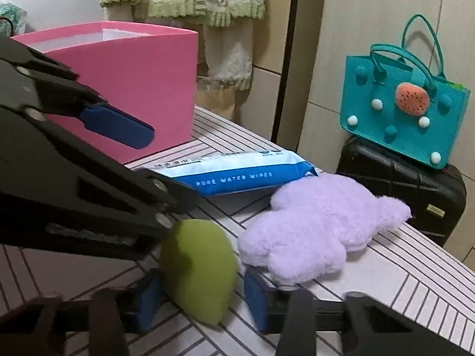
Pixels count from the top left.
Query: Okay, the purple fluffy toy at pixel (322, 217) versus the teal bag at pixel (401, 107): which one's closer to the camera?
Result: The purple fluffy toy is nearer the lens.
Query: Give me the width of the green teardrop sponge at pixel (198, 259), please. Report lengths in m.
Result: Close to 0.038 m.
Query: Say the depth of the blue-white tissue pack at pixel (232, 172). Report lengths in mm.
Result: I'd say 188 mm.
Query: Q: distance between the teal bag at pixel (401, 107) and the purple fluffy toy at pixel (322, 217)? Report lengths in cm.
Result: Close to 55.1 cm.
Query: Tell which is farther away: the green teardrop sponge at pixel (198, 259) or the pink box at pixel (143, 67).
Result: The pink box lies farther out.
